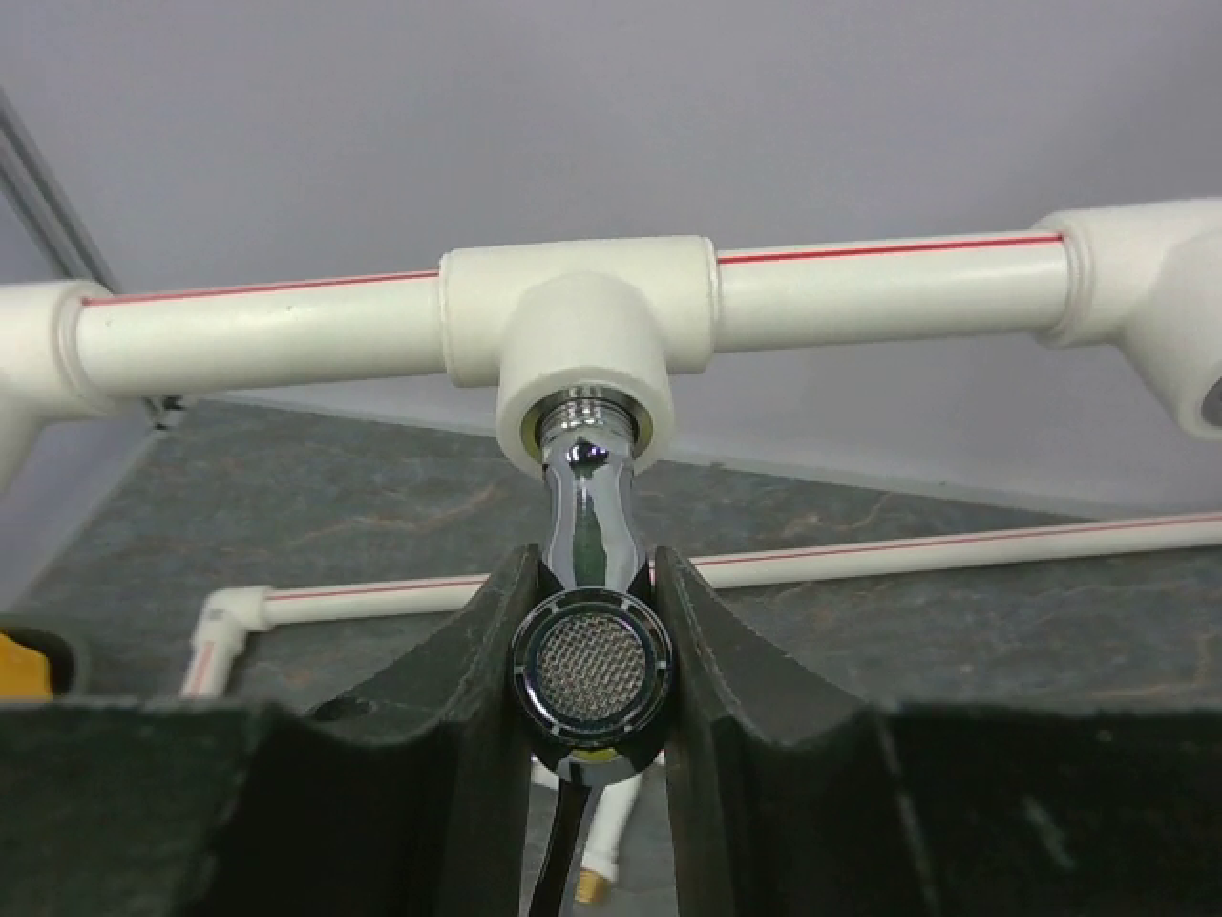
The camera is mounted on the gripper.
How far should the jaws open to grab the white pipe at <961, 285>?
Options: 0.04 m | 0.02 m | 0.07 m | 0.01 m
0.02 m
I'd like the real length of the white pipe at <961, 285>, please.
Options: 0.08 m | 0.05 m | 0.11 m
0.08 m
